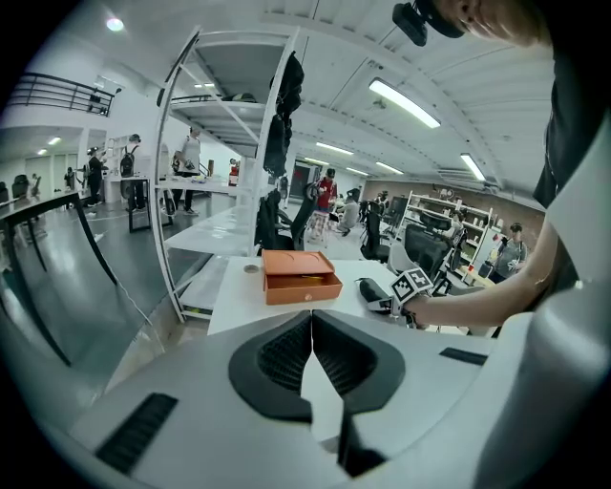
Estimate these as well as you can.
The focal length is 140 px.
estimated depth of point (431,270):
1224 millimeters
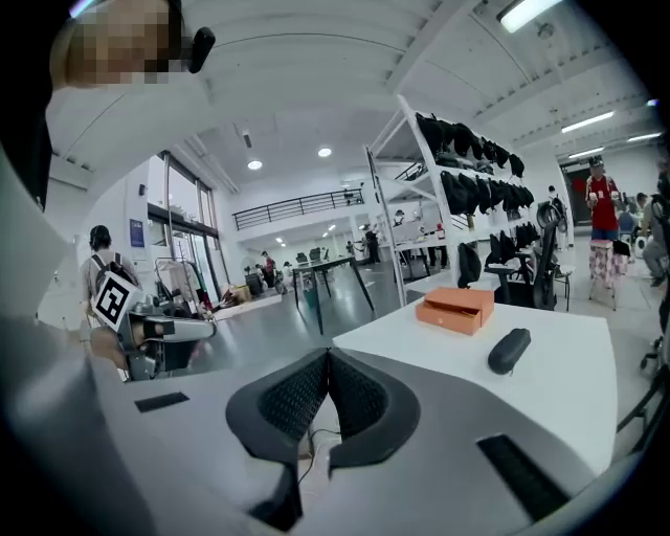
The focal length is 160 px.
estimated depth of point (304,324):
2145 millimeters
